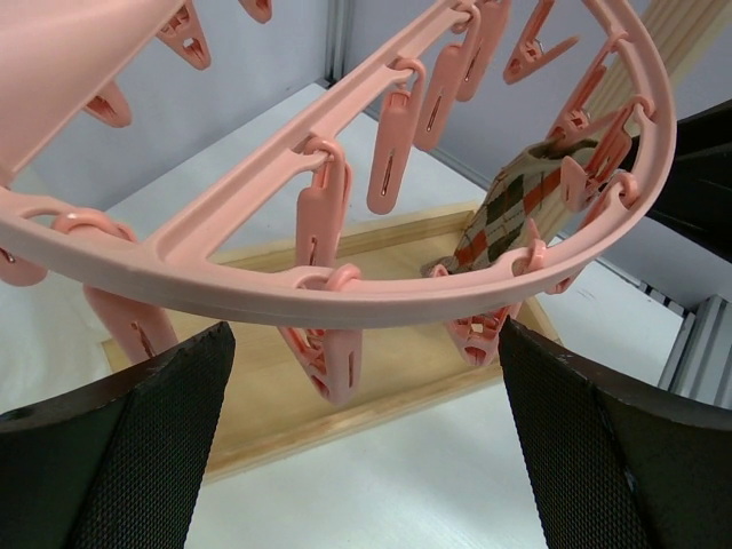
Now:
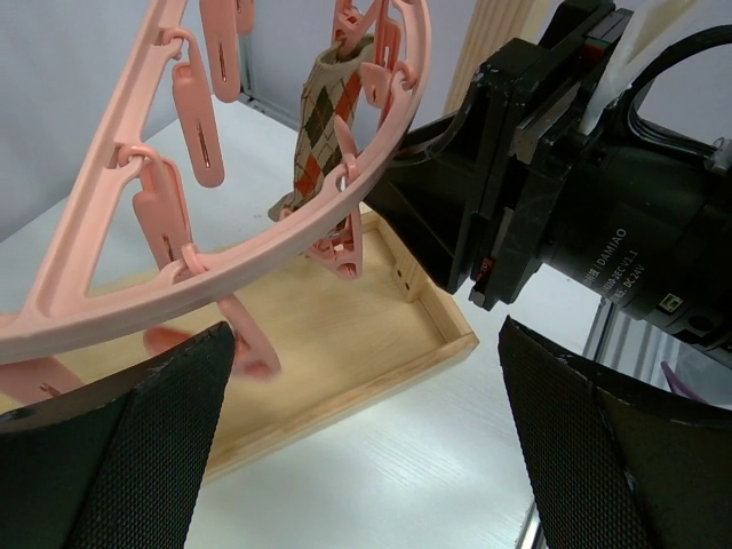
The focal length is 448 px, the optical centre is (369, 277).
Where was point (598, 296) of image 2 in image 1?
[679, 320]
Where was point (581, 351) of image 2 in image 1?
[659, 373]
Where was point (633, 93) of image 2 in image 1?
moved
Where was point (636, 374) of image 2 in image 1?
[716, 402]
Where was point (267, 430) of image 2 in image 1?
[360, 409]
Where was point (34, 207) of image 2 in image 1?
[145, 176]
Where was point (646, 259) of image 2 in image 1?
out of view
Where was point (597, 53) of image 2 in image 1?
out of view
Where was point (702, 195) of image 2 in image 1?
moved
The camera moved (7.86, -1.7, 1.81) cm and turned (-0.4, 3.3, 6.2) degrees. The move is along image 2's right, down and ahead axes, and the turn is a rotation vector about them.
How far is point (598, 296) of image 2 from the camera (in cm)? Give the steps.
Same point in image 1: (679, 320)
Lens distortion: small
Corrected for the turn = (679, 320) rotated by (0.4, -3.3, -6.2) degrees = (645, 284)
Disparity in x = 645 - 598 = 47 px
Pixels from centre = 645 - 369 = 276 px
Depth = (focal length · move right - pixels from centre · move ahead) / disparity = (448 · 7.86 - 276 · 1.81) / 47 = (3521.28 - 499.56) / 47 = 3021.72 / 47 = 64.3 cm
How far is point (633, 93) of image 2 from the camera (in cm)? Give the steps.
Same point in image 1: it moved, so can't triangulate
Depth by eye ≈ 13.4 cm
